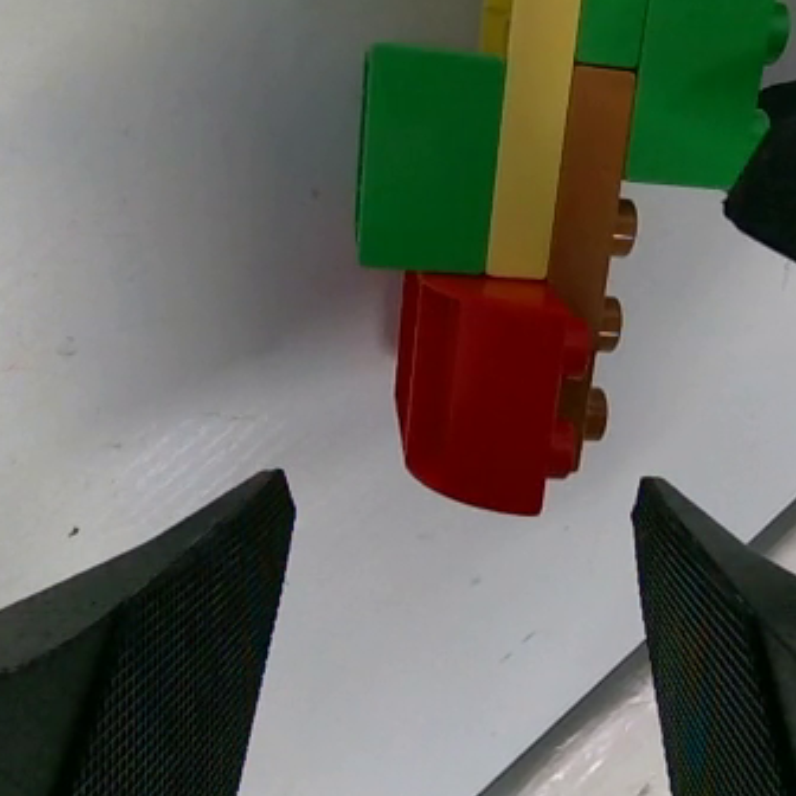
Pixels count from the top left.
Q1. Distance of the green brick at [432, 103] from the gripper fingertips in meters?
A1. 0.060

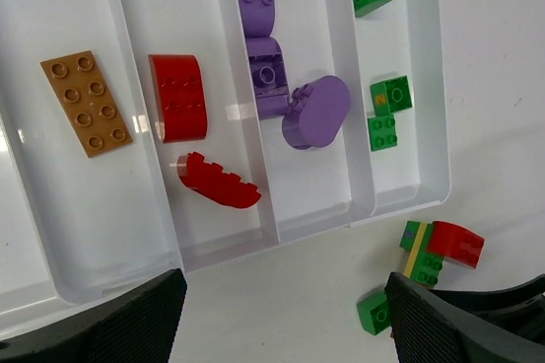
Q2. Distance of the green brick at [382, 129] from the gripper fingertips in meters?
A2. 0.267

